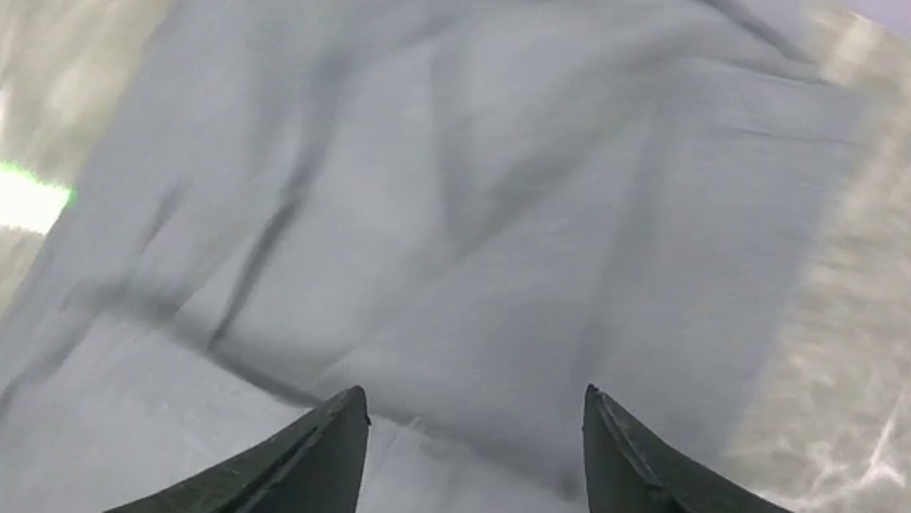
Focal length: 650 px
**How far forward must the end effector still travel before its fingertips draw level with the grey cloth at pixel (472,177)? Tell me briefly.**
12 cm forward.

